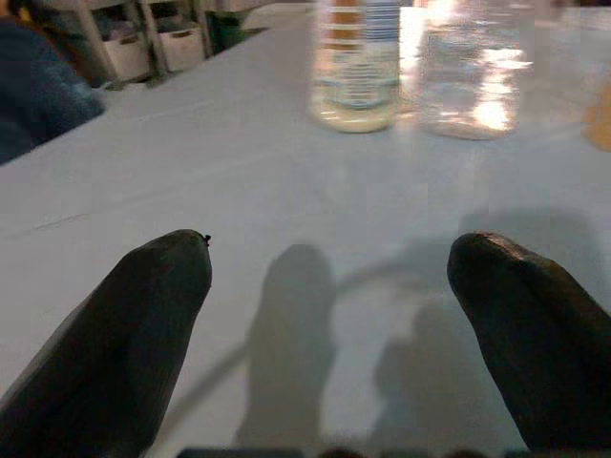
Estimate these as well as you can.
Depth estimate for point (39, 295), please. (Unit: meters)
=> 0.147 metres.
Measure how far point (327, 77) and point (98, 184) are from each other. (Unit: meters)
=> 0.144 metres.
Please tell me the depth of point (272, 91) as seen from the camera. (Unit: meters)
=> 0.328 metres.
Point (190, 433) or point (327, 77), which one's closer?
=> Point (190, 433).
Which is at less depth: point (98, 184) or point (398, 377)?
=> Point (398, 377).
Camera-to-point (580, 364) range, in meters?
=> 0.063 metres.
